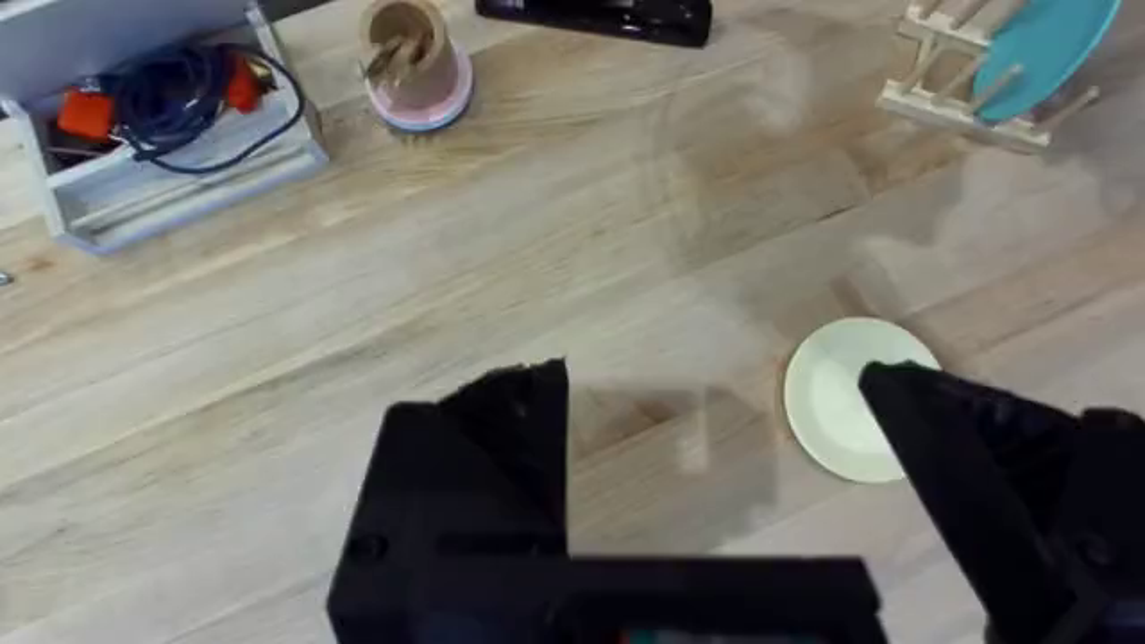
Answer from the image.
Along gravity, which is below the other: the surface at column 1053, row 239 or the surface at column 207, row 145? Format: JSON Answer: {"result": "surface at column 1053, row 239"}
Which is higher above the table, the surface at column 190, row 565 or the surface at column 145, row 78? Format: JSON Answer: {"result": "surface at column 145, row 78"}
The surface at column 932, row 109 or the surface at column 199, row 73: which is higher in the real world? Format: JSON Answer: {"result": "surface at column 199, row 73"}
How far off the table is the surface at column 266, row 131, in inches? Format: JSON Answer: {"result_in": 1}
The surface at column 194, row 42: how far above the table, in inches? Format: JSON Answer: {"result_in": 2}
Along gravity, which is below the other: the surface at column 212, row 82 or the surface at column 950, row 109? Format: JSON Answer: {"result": "surface at column 950, row 109"}
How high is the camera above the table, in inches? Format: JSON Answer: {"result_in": 18}
